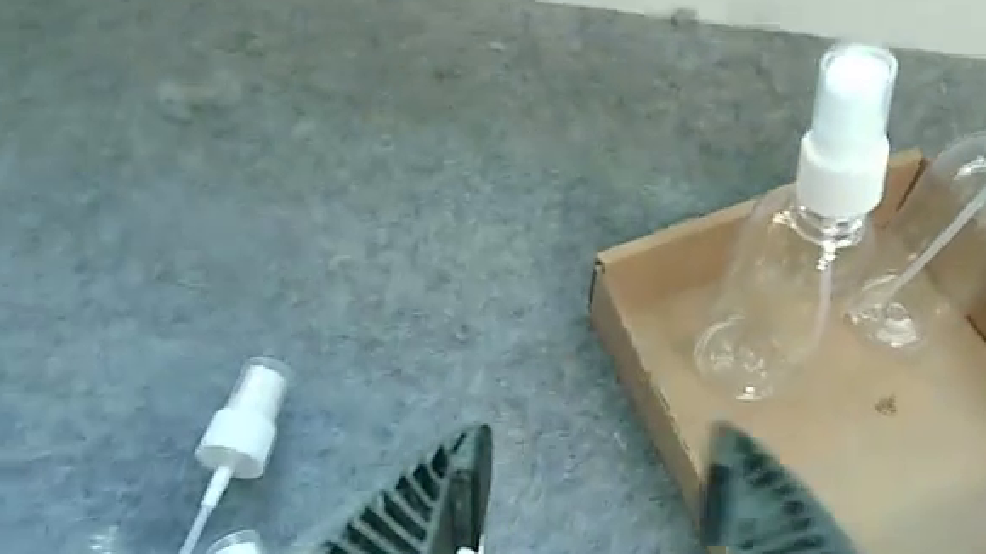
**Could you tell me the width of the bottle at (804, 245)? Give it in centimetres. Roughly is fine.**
About 4cm.

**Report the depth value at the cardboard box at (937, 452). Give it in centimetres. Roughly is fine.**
About 29cm.

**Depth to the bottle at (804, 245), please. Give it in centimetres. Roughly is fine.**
About 23cm.

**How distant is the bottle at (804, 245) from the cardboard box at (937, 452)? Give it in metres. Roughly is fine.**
About 0.12m.

